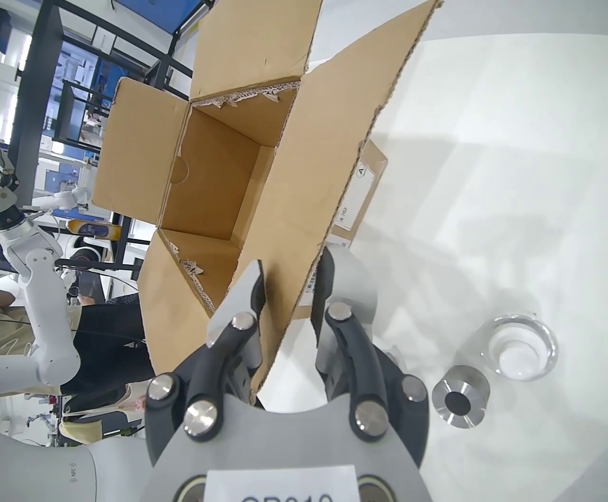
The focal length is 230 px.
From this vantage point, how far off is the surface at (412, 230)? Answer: 26.2 cm
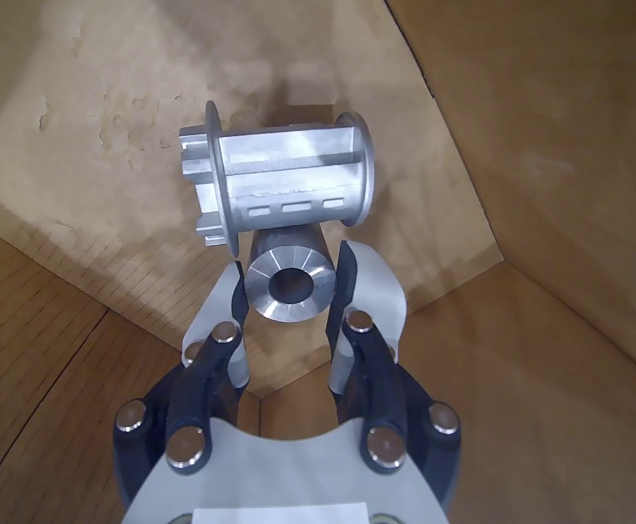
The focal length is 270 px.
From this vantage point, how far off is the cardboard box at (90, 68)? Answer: 10.2 cm
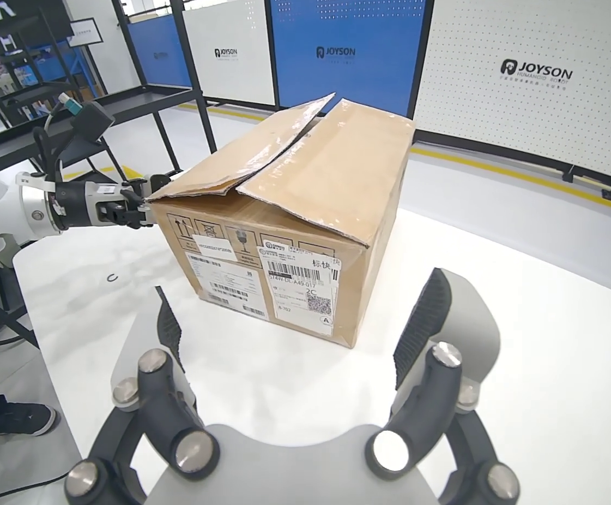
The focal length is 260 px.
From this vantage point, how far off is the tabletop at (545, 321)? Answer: 32.6 cm
